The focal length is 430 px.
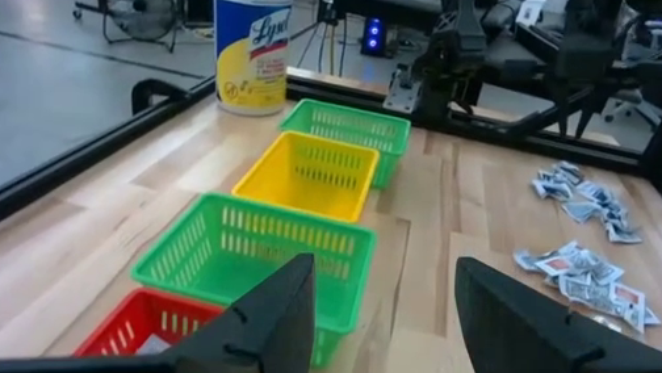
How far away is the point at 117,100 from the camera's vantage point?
9.190ft

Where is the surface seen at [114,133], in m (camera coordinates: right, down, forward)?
(-0.261, -0.064, 0.527)

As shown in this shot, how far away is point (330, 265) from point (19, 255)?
10.14 inches

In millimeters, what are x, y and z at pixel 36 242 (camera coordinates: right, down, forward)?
(-254, 48, 375)

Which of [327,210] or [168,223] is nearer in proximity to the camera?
[168,223]

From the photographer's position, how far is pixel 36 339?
0.29 metres

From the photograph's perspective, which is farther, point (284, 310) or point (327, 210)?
point (327, 210)

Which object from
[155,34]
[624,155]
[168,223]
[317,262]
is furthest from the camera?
[155,34]

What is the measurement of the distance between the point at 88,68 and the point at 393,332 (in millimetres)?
3522

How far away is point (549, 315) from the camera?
0.07m

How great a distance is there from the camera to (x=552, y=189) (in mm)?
569

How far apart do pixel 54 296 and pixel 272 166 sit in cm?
22.3

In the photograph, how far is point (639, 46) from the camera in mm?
518

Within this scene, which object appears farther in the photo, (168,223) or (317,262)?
(168,223)

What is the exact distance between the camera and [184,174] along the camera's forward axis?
1.638 feet

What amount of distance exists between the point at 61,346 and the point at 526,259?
41.1cm

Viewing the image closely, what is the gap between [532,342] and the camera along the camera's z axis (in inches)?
2.66

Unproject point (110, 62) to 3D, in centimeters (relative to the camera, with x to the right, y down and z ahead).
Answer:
(-168.5, -95.1, 335.8)

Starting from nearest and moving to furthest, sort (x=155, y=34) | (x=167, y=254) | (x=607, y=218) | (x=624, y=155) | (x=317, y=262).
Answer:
1. (x=167, y=254)
2. (x=317, y=262)
3. (x=607, y=218)
4. (x=624, y=155)
5. (x=155, y=34)

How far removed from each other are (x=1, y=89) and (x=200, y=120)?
110.43 inches

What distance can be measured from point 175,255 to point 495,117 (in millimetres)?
621

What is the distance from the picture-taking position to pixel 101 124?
98.32 inches

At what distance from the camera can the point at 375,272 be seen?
1.296 ft
